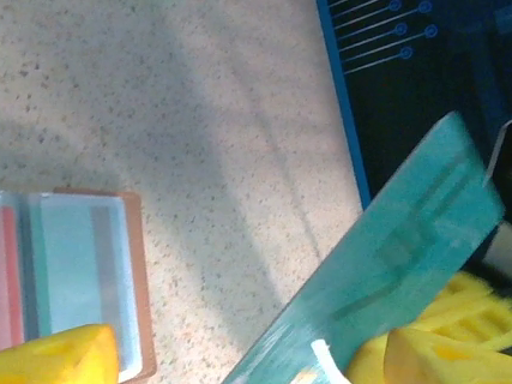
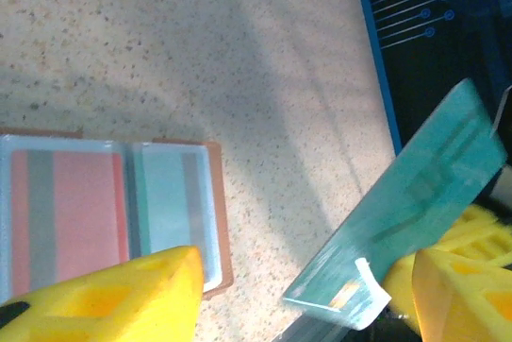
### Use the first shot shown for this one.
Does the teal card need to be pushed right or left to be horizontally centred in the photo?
Left

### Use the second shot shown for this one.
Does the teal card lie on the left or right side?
Right

